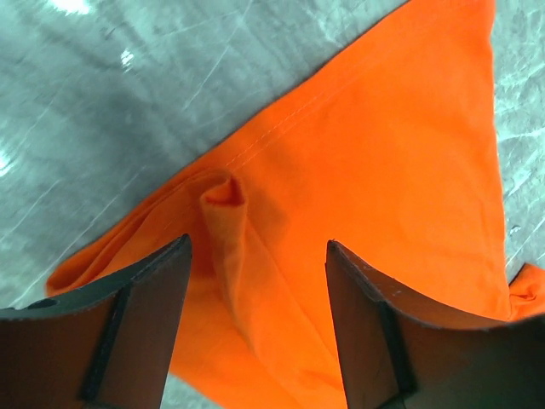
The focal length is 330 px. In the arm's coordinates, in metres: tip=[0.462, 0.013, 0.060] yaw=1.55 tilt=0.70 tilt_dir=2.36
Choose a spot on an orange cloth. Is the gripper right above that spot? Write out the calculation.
Orange cloth: at (373, 158)
Going straight down, the gripper lands at: (231, 221)
Gap right in the picture ≈ 0.103 m
Gap up in the picture ≈ 0.020 m
Picture right, in the arm's axes = (cos(yaw), sin(yaw)) = (cos(1.55), sin(1.55)) = (0.021, 1.000)
Picture up, in the arm's axes = (-sin(yaw), cos(yaw)) = (-1.000, 0.021)
Move = gap right × picture right + gap up × picture up = 0.103 × (0.021, 1.000) + 0.020 × (-1.000, 0.021) = (-0.018, 0.103) m
Target = tip + move = (0.462, 0.013) + (-0.018, 0.103) = (0.444, 0.116) m
Distance to move = √((-0.018)² + 0.103²) = 0.105 m
Lined up (within 0.02 m)? 0.105 ≥ 0.02, so no
